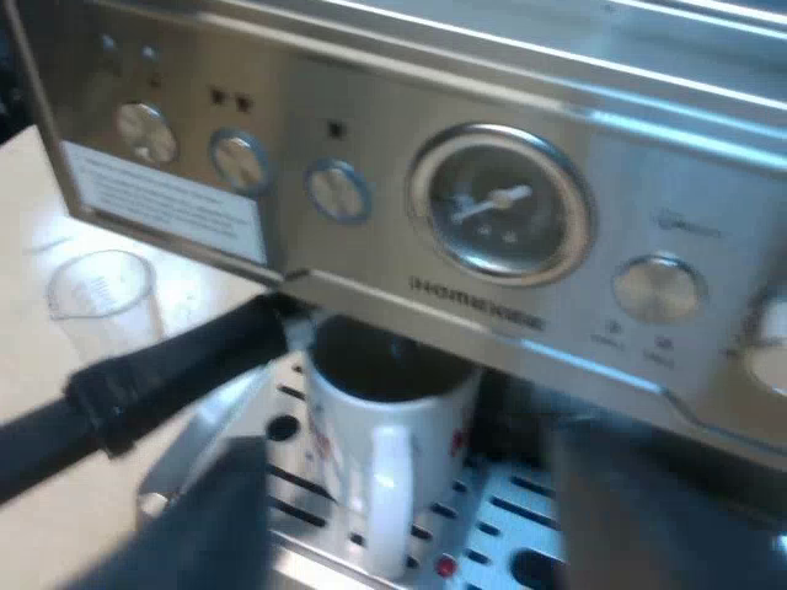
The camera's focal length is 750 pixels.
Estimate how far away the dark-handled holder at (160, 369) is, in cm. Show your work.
True span ≈ 2.7 cm
Edges: (128, 354), (159, 426)
Apparent span = √((159 - 128)² + (426 - 354)²) = 78 px
Depth = focal length · true span / apparent span = 750 · 2.7 / 78 = 26.0 cm
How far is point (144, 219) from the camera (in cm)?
24.5
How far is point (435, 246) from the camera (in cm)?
20.0
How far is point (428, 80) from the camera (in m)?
0.168
